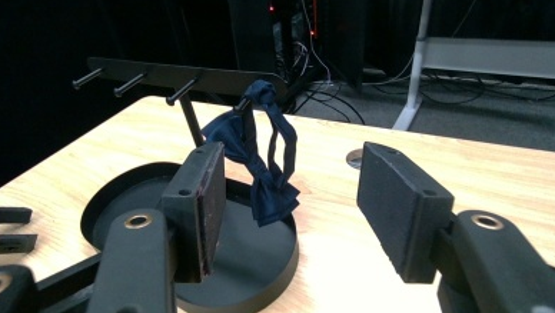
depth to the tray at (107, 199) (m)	0.4
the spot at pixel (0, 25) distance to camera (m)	0.9
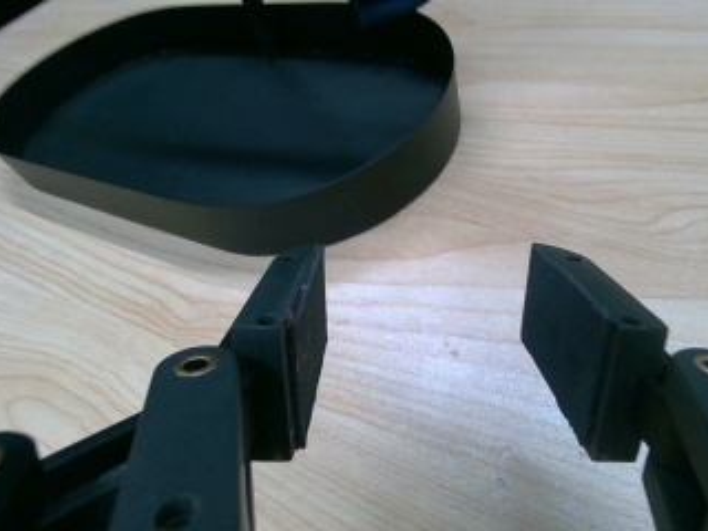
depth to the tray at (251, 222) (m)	0.2
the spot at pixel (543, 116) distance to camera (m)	0.2
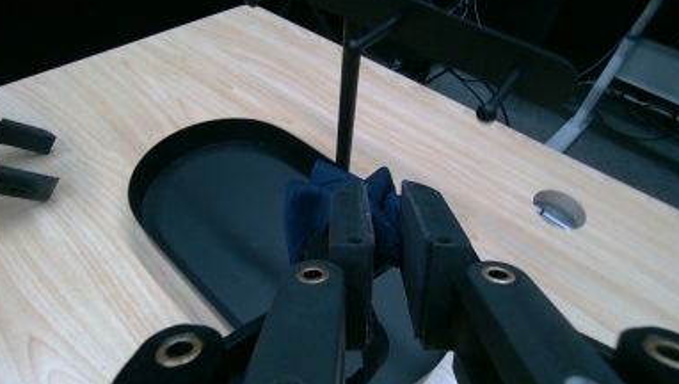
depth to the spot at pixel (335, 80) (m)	0.5
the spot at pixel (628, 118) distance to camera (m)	1.6
